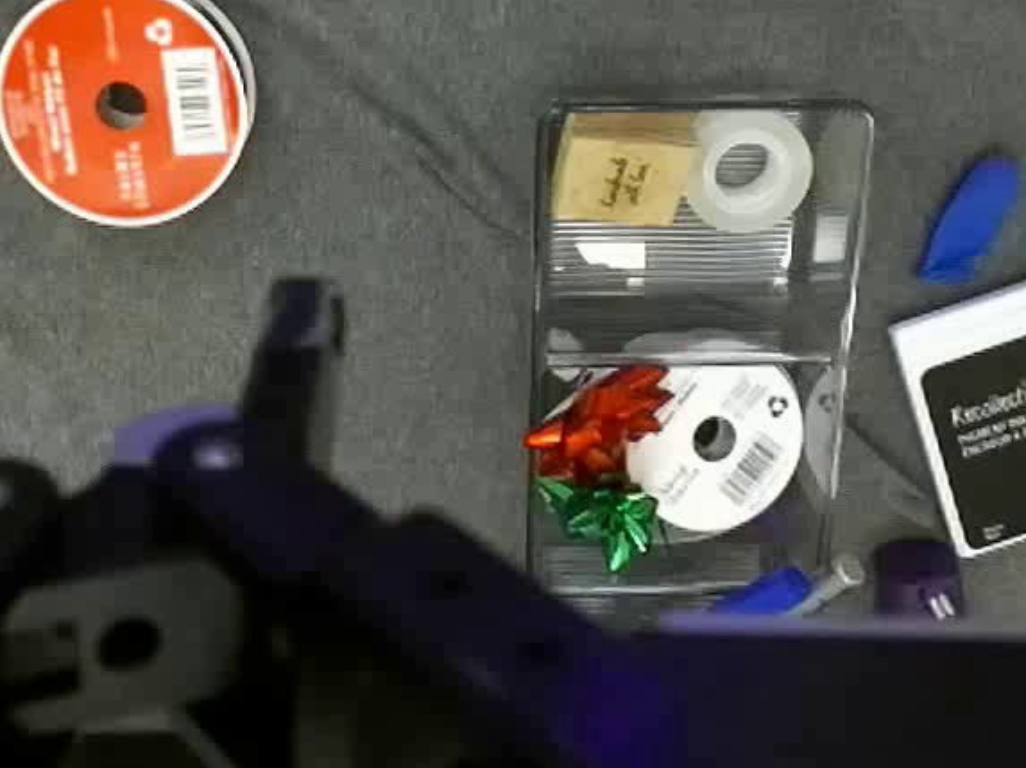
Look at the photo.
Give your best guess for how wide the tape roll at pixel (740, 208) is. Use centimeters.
5.2 cm.
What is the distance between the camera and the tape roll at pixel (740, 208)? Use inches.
21.9 in.
